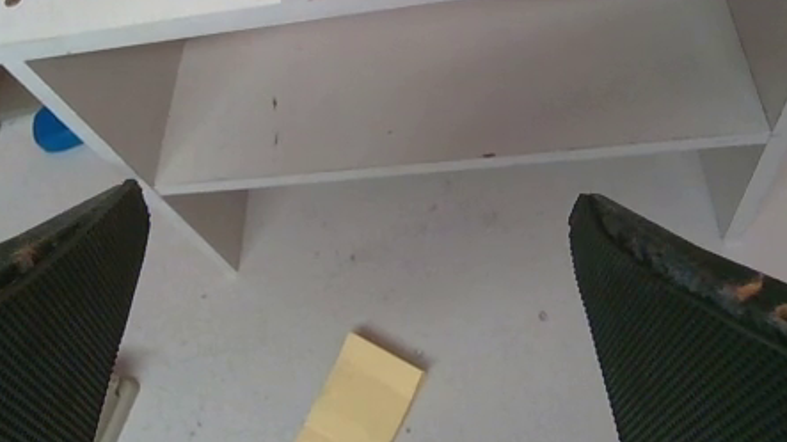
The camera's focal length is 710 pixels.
The distance from the gripper fingertips to the yellow note is what in inches?
11.8 inches.

